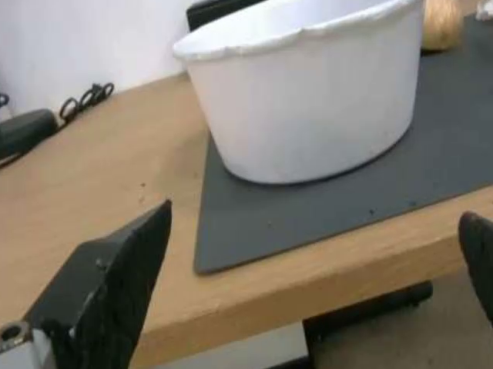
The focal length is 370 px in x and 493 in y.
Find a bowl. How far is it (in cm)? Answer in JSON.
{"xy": [308, 92], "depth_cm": 25.6}
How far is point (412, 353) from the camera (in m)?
1.152
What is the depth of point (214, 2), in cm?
65.7
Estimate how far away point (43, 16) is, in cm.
73.7
